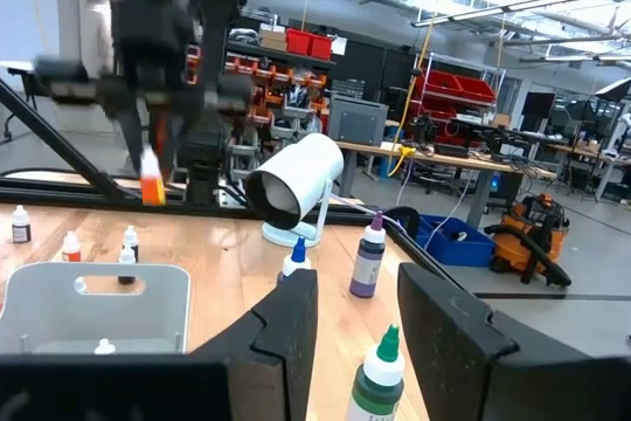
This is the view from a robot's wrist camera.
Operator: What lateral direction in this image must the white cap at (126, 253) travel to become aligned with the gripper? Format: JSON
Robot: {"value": "right"}
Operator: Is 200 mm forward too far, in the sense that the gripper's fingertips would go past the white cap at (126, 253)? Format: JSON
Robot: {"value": false}
